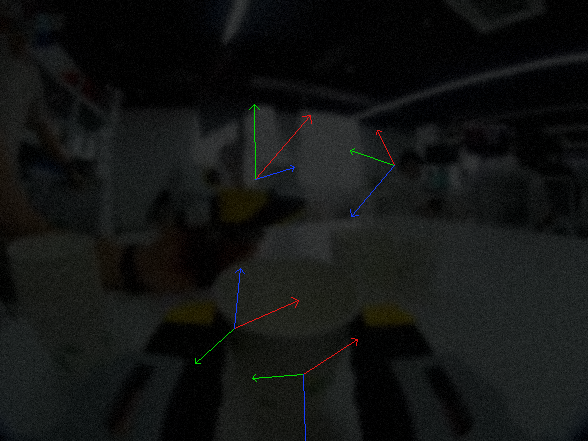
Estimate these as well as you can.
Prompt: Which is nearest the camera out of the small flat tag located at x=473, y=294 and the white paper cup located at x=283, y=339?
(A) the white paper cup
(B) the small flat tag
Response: (A) the white paper cup

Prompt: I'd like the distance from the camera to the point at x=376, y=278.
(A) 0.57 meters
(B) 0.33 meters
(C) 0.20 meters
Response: (B) 0.33 meters

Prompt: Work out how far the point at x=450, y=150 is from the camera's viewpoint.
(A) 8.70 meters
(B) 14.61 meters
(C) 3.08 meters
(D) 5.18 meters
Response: (C) 3.08 meters

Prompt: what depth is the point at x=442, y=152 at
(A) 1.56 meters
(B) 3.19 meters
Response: (B) 3.19 meters

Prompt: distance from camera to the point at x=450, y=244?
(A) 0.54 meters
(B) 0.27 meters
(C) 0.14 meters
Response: (A) 0.54 meters

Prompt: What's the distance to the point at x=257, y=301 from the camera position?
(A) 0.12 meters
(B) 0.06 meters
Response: (A) 0.12 meters

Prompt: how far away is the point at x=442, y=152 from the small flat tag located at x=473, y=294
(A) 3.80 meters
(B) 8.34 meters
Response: (A) 3.80 meters

